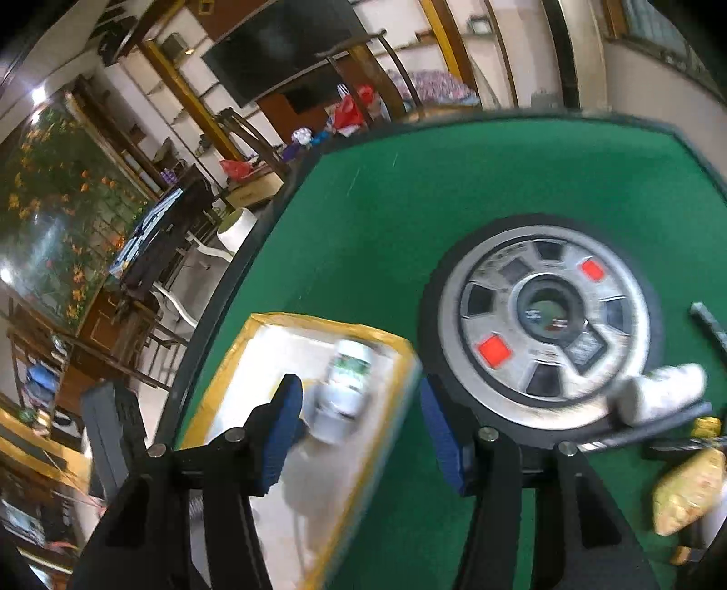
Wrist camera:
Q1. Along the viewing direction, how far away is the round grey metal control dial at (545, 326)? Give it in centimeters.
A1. 18.8 centimeters

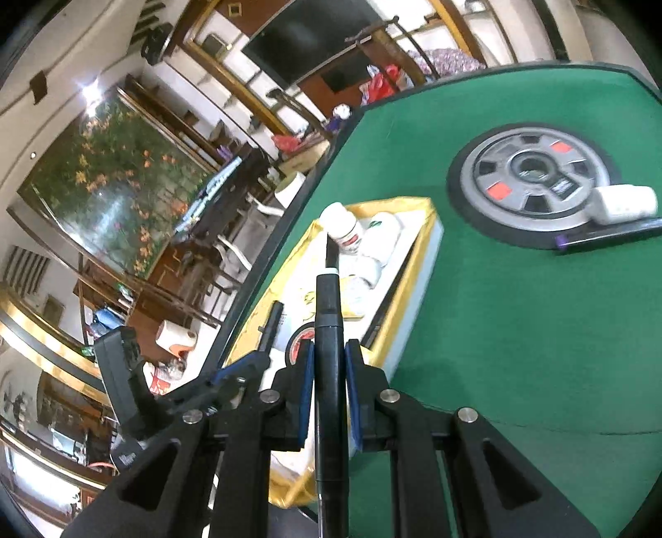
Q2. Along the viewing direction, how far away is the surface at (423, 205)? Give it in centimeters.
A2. 22.5 centimeters

